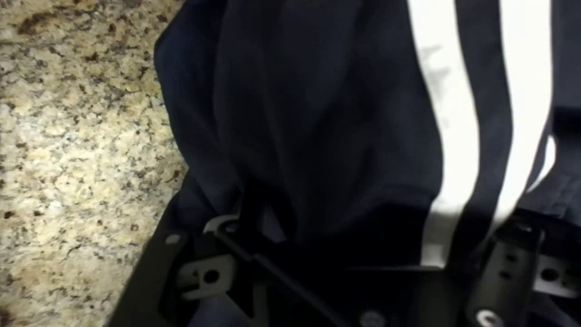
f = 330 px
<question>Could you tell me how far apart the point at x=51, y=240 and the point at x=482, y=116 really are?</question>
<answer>The distance is about 315 millimetres.</answer>
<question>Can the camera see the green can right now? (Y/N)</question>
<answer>N.</answer>
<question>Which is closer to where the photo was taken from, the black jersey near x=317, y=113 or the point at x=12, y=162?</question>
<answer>The black jersey near x=317, y=113 is closer to the camera.</answer>
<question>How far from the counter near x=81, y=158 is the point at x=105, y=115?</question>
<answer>~40 millimetres</answer>
